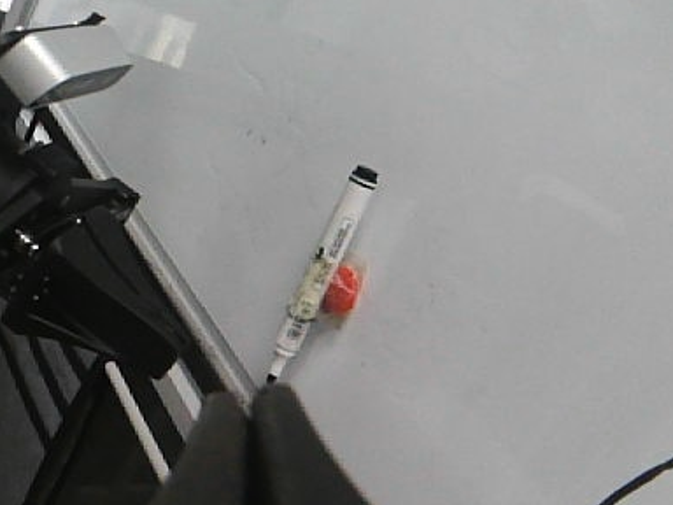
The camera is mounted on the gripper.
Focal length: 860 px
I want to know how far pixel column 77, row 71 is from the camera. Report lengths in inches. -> 13.1 in
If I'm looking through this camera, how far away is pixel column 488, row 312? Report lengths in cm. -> 41.7 cm
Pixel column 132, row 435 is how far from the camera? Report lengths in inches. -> 26.2 in
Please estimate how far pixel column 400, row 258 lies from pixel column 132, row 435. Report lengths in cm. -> 31.1 cm
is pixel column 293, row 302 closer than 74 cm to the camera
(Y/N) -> Y
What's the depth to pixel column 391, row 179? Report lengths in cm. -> 48.0 cm
